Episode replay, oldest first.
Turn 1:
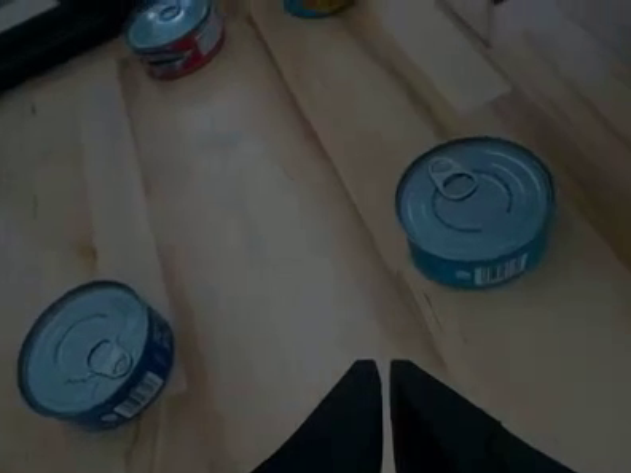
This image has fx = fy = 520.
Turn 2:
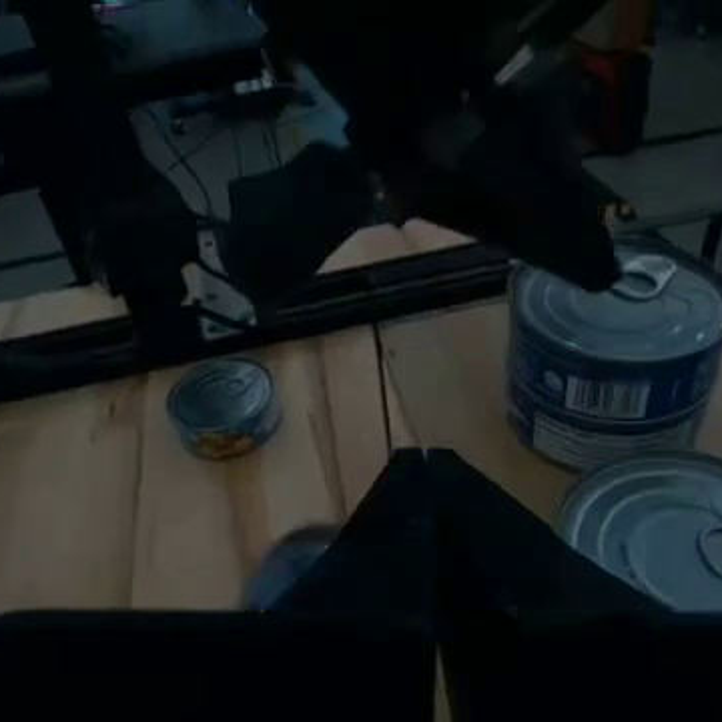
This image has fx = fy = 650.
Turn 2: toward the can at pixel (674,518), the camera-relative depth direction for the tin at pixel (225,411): closer
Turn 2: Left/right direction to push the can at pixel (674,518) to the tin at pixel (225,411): left.
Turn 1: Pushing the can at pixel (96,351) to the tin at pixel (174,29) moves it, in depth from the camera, farther
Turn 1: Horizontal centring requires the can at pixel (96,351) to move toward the right.
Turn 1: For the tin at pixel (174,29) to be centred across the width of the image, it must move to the right.
